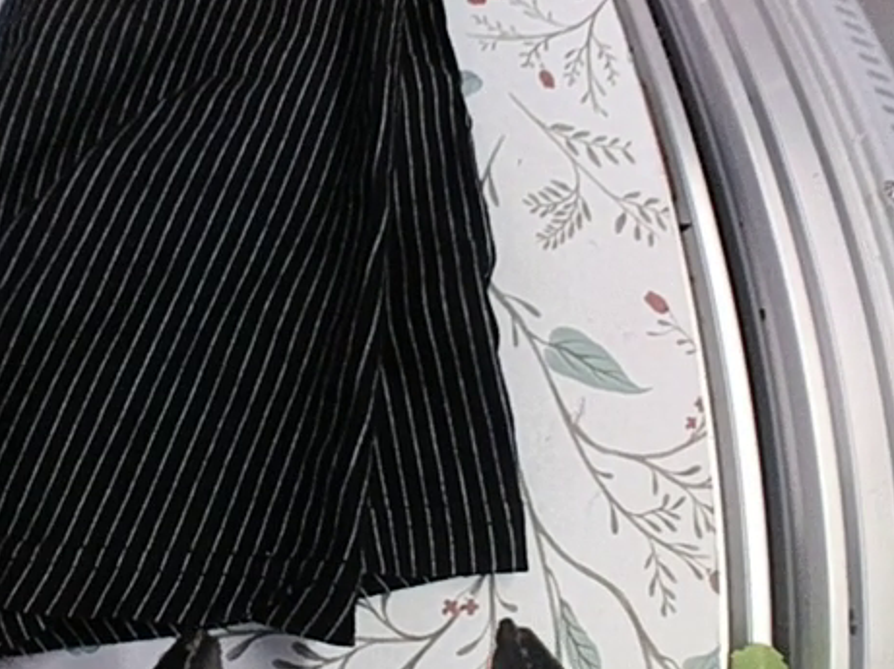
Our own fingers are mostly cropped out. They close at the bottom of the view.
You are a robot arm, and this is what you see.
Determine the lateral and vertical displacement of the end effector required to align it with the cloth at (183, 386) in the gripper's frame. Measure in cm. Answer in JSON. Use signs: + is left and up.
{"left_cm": 4.4, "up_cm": 0.4}
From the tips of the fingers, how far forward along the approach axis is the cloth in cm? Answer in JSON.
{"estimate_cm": 7.7}
